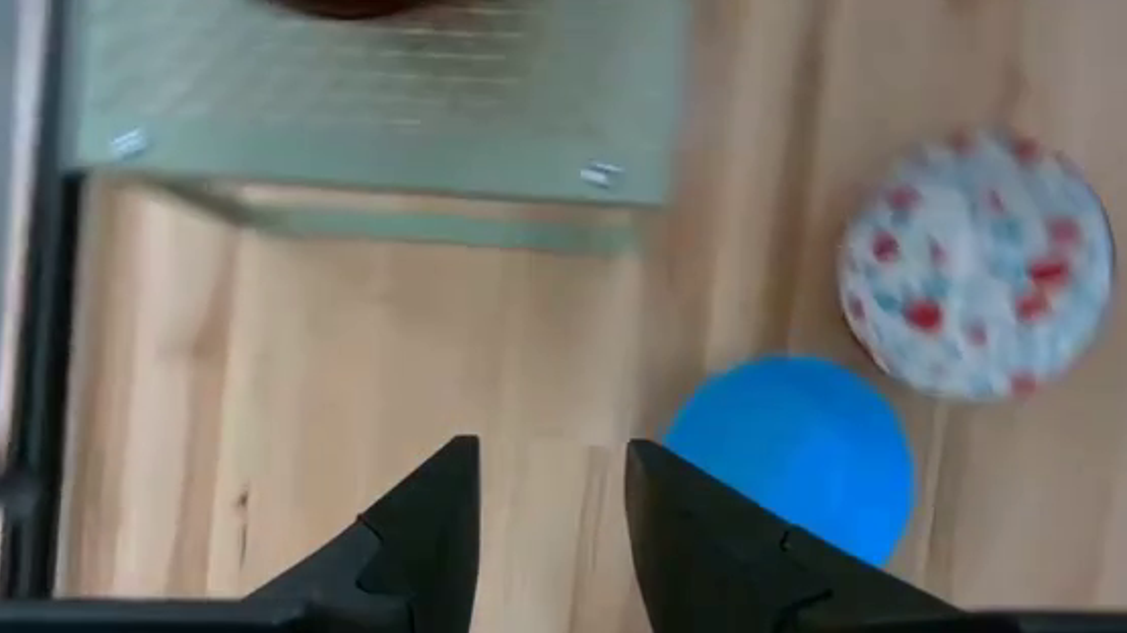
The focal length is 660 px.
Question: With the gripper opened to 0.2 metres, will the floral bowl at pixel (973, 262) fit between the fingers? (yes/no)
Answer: yes

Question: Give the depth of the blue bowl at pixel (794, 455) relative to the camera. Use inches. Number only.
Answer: 13.3

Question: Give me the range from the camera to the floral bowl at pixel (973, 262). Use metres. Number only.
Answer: 0.320

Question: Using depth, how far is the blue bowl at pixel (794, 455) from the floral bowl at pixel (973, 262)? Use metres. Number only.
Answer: 0.128

